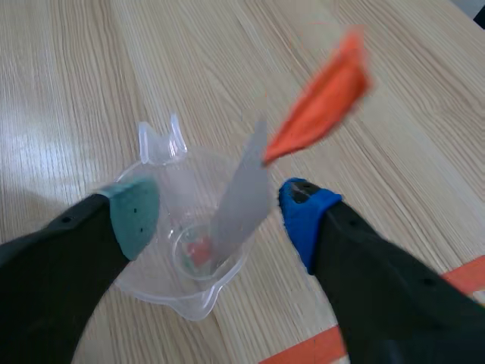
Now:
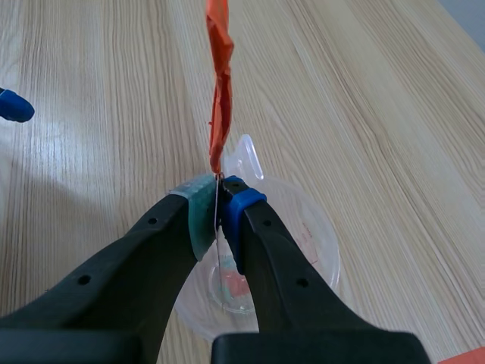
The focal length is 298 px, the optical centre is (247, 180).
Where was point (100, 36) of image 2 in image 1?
[51, 48]
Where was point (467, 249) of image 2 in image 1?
[424, 186]
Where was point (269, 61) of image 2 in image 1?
[214, 40]
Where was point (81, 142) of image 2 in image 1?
[44, 149]
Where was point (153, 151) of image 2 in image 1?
[111, 146]
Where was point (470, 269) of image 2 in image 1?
[428, 205]
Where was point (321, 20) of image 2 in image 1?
out of view
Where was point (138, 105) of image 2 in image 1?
[93, 105]
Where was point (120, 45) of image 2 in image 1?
[71, 53]
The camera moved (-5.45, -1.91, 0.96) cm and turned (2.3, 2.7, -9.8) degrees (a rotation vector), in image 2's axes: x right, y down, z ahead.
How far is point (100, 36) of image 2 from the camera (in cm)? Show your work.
Same point in image 1: (51, 48)
Lens distortion: small
With the camera's turn undone = (51, 48) rotated by (-2.3, -2.7, 9.8) degrees = (59, 26)
Parallax in x = 59 − 100 = -41 px
Pixels from centre = 59 − 247 = -188 px
Depth = (focal length × move right − pixels from centre × move ahead) ÷ parallax = (298 × (-5.45) − (-188) × 0.96) ÷ (-41) = (-1624.1 − (-180.48)) ÷ (-41) = -1443.62 ÷ (-41) = 35.2 cm
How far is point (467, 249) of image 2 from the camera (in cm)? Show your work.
Same point in image 1: (424, 186)
Lens distortion: too large to triangulate
Depth ≈ 26.1 cm
